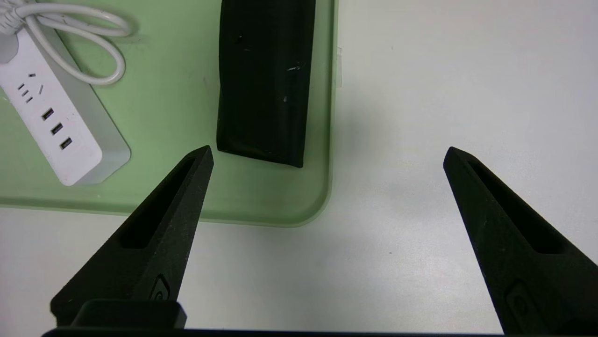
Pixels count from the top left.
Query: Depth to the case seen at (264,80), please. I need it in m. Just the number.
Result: 0.21
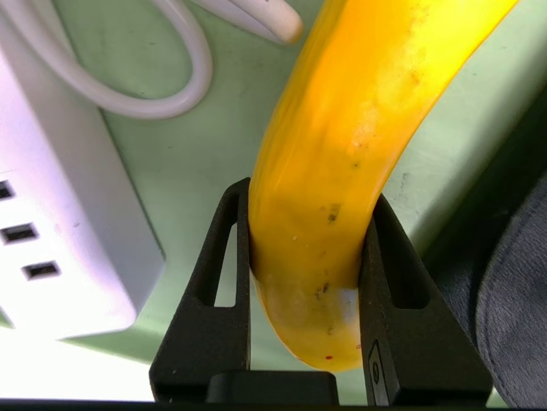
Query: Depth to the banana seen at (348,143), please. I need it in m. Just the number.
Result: 0.08
